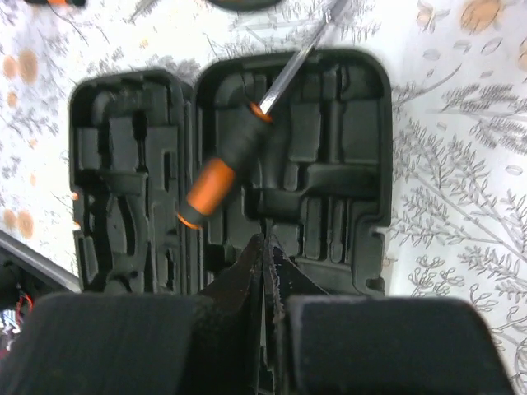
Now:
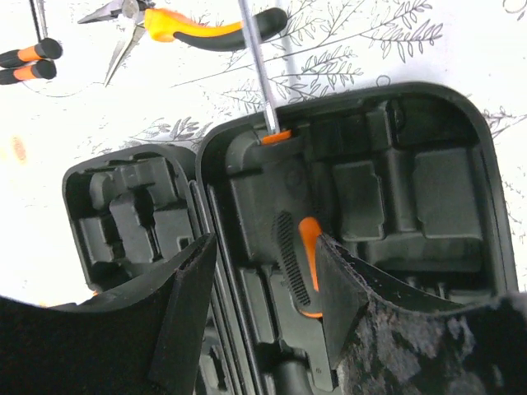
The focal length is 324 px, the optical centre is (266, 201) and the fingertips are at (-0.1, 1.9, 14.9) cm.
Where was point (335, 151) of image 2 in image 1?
[297, 97]
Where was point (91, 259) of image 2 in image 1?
[80, 164]
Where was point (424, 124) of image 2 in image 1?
[358, 86]
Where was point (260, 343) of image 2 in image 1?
[210, 244]
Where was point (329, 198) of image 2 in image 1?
[285, 127]
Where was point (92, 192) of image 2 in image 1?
[94, 110]
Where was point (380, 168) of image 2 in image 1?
[323, 109]
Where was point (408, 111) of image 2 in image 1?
[351, 77]
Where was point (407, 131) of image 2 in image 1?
[347, 89]
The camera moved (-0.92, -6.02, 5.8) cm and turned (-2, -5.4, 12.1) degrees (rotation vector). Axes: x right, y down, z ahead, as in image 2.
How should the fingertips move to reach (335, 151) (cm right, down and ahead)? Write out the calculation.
Same point in image 1: (297, 97)
Lens distortion: small
With the camera's turn undone = (297, 97) rotated by (2, 5.4, -12.1) degrees = (304, 76)
Shift in y = 76 - 151 = -75 px
Pixels from centre = 76 - 201 = -125 px
Depth = (focal length * move down - pixels from centre * move ahead) / shift = (324 * (-6.02) - (-125) * 5.8) / (-75) = (-1950.48 - (-725)) / (-75) = -1225.48 / (-75) = 16.3 cm
Right of the camera = (x - centre x) * depth / focal length = (335 - 266) * 16.3 / 324 = 3.5 cm
Down from the camera = (y - centre y) * depth / focal length = (151 - 201) * 16.3 / 324 = -2.5 cm
From the fingertips = (right, down, depth) - fingertips = (3.5, -2.5, 16.3) - (-0.1, 1.9, 14.9) = (3.6, -4.4, 1.4) cm
Between the fingers? no
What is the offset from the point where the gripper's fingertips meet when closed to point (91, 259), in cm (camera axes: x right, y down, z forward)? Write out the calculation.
Same point in image 1: (80, 164)
Lens distortion: small
With the camera's turn undone = (80, 164) rotated by (2, 5.4, -12.1) degrees = (114, 190)
Shift in y = 190 - 259 = -69 px
Pixels from centre = 190 - 201 = -11 px
Depth = (focal length * move down - pixels from centre * move ahead) / shift = (324 * (-6.02) - (-11) * 5.8) / (-69) = (-1950.48 - (-63.8)) / (-69) = -1886.68 / (-69) = 27.3 cm
Right of the camera ~ -14.9 cm
Down from the camera ~ 5.0 cm
From the fingertips = (right, down, depth) - fingertips = (-14.9, 5.0, 27.3) - (-0.1, 1.9, 14.9) = (-14.8, 3.1, 12.4) cm
Between the fingers? no
